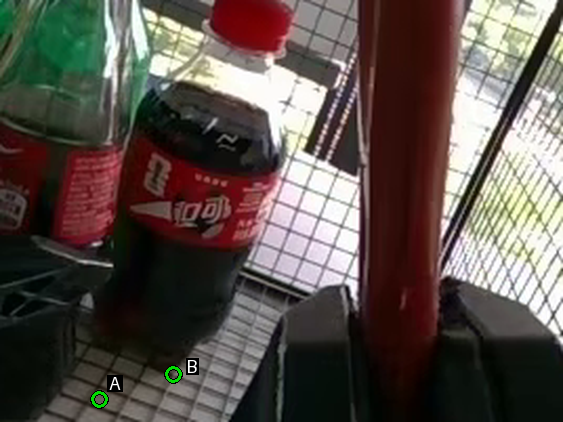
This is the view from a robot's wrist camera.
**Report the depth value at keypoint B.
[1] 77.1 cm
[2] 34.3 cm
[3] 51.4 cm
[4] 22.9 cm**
2

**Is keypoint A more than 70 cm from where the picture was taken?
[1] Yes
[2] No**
2

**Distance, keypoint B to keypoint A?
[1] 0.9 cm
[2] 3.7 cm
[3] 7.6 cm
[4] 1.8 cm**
2

